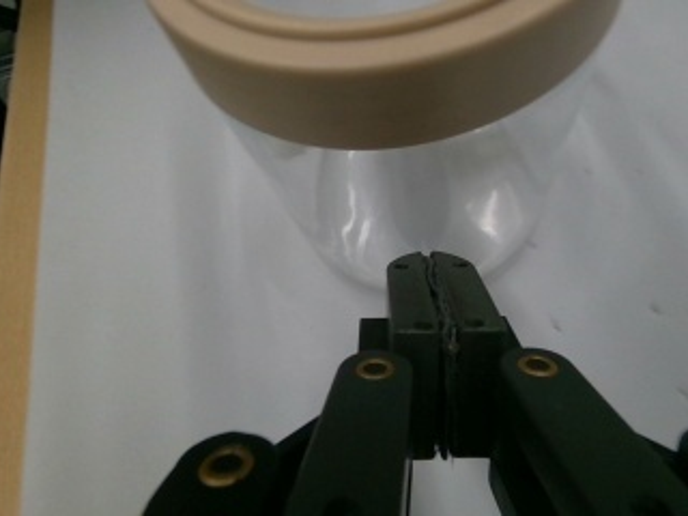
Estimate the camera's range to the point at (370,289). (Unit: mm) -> 142 mm.
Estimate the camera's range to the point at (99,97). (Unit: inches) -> 7.9 in.
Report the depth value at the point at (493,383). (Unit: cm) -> 7.1 cm.
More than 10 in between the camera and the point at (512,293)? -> No.
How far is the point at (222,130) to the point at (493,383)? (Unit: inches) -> 5.8 in.
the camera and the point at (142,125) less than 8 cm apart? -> No.
